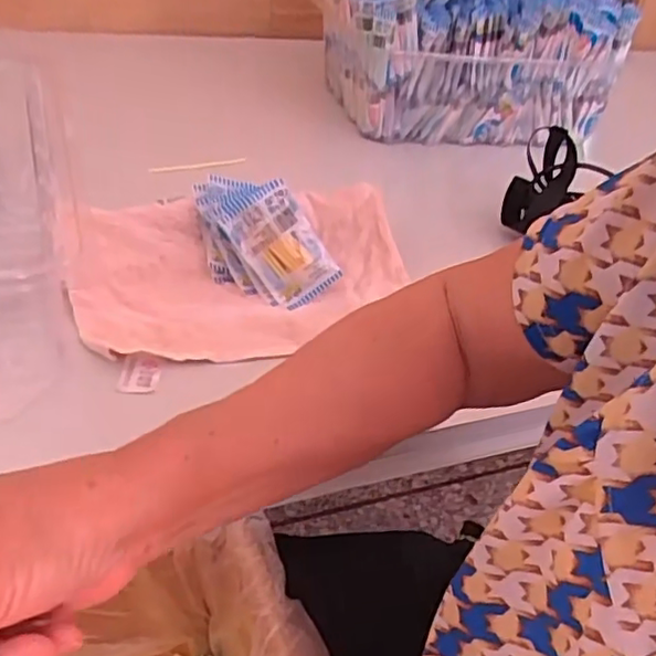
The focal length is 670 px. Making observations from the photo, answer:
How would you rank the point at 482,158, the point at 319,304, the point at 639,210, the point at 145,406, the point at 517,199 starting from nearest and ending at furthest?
the point at 639,210
the point at 145,406
the point at 319,304
the point at 517,199
the point at 482,158

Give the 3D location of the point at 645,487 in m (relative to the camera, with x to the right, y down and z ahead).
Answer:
(0.118, 0.059, 0.236)

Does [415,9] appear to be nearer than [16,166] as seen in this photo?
No

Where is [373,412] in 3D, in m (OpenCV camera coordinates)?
(0.023, 0.042, 0.328)

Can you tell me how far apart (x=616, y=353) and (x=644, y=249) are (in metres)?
0.044

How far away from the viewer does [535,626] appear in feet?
0.928

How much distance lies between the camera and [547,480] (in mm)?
273

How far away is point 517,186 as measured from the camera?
0.764 metres

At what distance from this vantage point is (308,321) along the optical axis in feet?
1.988

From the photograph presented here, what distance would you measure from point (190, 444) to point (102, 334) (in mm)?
311

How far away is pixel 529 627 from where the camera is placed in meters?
0.286

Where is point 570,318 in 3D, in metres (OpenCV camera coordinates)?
(0.111, -0.004, 0.302)

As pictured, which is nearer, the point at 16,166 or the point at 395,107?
the point at 16,166

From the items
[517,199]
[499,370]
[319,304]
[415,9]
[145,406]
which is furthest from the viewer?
[415,9]

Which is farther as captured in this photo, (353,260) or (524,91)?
(524,91)

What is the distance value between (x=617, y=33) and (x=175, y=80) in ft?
2.568

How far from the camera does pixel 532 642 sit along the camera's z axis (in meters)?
0.283

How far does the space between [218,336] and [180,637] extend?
0.241 metres

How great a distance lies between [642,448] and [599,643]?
0.244ft

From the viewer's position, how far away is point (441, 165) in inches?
41.68

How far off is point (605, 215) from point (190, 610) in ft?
1.163

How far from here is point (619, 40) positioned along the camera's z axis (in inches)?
38.15

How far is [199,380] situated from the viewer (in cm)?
54.4
